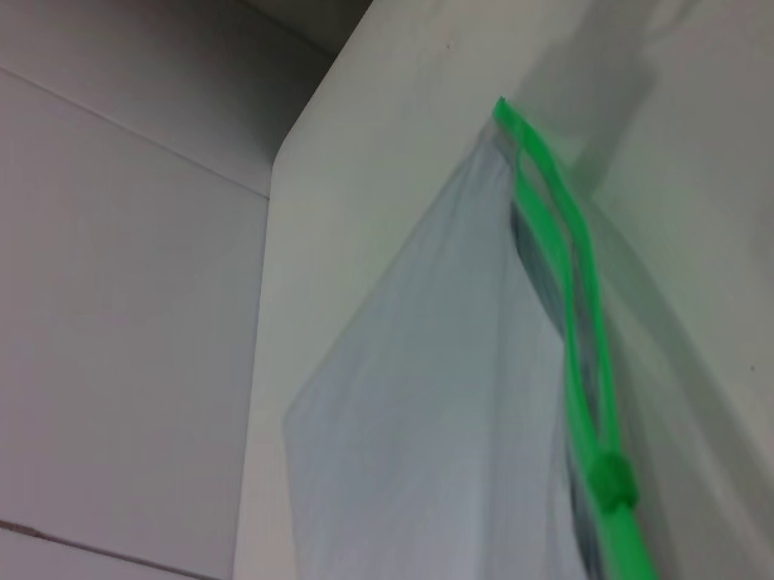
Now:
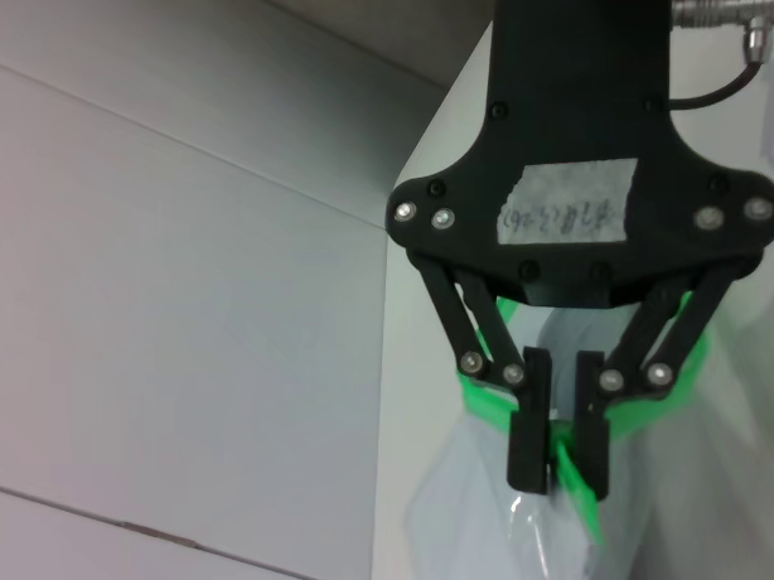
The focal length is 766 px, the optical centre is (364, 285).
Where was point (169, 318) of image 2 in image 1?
[17, 282]
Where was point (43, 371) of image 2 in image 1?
out of view
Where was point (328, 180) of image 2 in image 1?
[207, 143]
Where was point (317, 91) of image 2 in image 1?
[199, 47]
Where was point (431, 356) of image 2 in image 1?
[308, 331]
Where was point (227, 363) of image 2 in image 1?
[83, 334]
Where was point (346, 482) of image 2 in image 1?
[212, 463]
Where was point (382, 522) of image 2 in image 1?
[249, 506]
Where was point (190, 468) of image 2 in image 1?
[35, 449]
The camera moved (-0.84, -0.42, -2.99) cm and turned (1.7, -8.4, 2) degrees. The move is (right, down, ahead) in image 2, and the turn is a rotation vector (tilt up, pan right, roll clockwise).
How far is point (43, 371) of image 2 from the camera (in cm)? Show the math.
Same point in image 1: out of view, so can't triangulate
Depth by eye ≈ 52.9 cm
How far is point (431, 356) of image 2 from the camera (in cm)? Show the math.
Same point in image 1: (308, 331)
Lens distortion: small
With the camera's turn undone = (308, 331) rotated by (-1.7, 8.4, -2) degrees = (423, 354)
Parallax in x = 423 − 431 = -8 px, too small to triangulate
Depth by eye ≈ 55.9 cm
